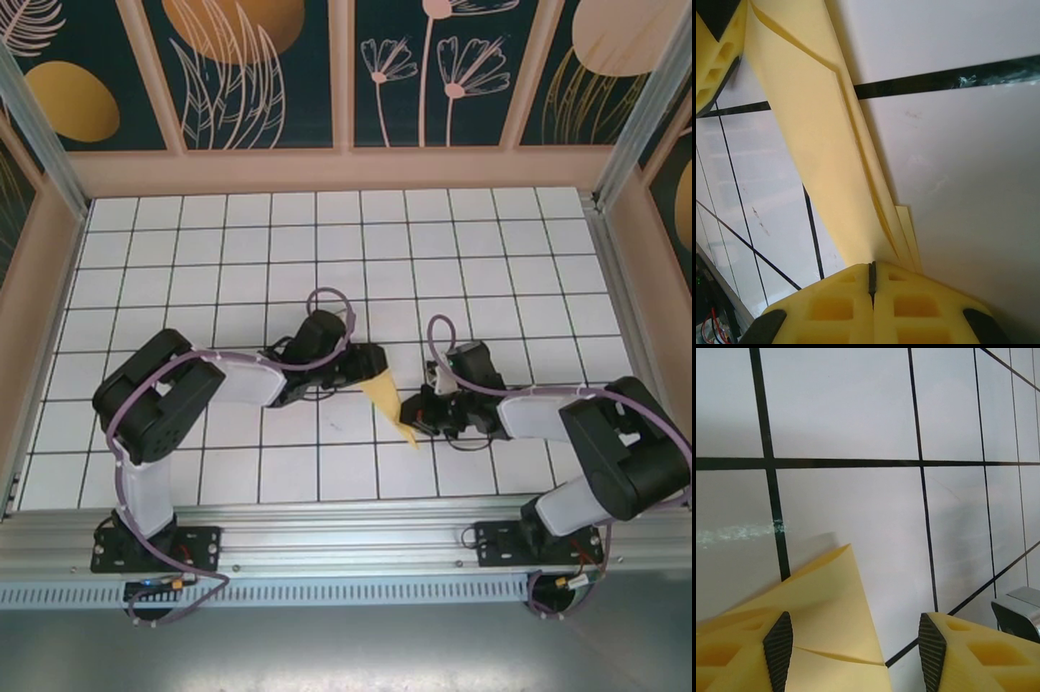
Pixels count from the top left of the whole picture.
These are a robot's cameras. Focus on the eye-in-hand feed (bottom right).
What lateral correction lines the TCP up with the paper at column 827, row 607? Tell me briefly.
Should be 1.1 centimetres left.
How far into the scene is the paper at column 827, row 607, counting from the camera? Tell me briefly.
It's roughly 11.4 centimetres from the lens.
